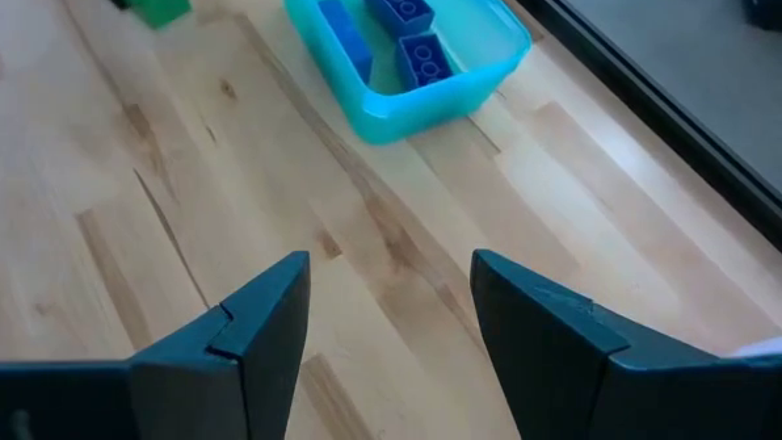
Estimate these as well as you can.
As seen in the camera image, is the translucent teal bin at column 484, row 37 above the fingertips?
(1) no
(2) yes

2

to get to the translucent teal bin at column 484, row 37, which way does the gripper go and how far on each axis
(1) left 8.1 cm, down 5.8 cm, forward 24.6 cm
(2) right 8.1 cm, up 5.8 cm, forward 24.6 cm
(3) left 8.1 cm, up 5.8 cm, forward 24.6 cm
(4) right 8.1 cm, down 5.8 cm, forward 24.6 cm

2

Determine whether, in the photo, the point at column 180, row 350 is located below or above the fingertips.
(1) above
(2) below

2

